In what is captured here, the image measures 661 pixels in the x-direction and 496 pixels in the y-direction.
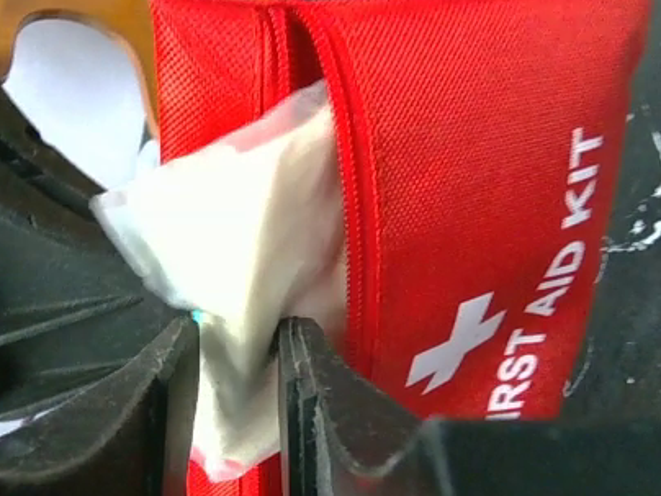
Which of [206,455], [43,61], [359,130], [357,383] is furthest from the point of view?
[43,61]

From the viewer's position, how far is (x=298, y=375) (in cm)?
10.9

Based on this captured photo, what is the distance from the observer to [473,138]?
14.3 centimetres

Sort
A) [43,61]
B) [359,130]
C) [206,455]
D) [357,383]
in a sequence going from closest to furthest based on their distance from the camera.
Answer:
[357,383] < [359,130] < [206,455] < [43,61]

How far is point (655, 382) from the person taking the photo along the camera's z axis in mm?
230

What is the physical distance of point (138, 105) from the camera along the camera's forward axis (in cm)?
59.8

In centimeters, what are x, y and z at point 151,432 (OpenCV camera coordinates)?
(-2.6, 2.7, 9.1)

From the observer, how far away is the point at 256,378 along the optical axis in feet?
0.498

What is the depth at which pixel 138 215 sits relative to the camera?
14.5 centimetres

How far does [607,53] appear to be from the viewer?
151mm

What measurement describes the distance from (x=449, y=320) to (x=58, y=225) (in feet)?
0.324

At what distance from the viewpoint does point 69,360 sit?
0.172 metres

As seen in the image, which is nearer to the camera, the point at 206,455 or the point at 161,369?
the point at 161,369

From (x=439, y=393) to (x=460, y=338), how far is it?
1.7 cm

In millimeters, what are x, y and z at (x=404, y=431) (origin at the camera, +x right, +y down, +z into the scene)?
(9, 23, 82)

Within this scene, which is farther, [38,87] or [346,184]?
[38,87]

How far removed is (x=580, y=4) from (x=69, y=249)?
0.133 meters

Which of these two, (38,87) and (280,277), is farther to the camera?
(38,87)

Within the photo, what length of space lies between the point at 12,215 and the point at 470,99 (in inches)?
4.18

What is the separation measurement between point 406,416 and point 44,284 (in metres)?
0.111

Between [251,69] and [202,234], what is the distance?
0.121ft

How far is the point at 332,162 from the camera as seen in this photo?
0.456 ft

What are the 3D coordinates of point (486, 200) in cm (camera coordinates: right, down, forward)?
(3.5, -1.1, 14.9)
